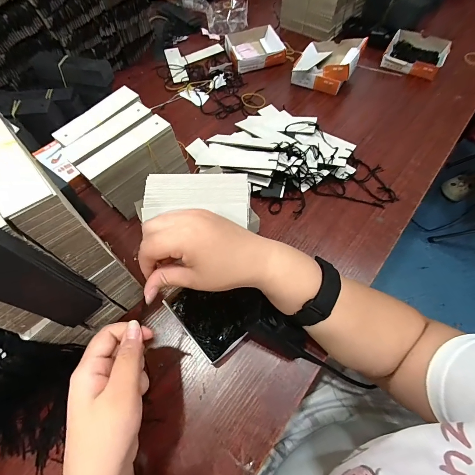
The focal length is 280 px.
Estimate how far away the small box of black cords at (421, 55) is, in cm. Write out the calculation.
Opposite edges: (387, 47), (445, 61)
Actual size ~ 13.1 cm
Size in the image = sqrt((445 - 387)**2 + (61 - 47)**2) = 60 px
Distance = focal length * actual size / size in the image = 280 * 13.1 / 60 = 61.1 cm
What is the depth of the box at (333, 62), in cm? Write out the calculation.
Opposite edges: (291, 83), (367, 37)
Actual size ~ 18.2 cm
Size in the image = sqrt((367 - 291)**2 + (83 - 37)**2) = 89 px
Distance = focal length * actual size / size in the image = 280 * 18.2 / 89 = 57.3 cm
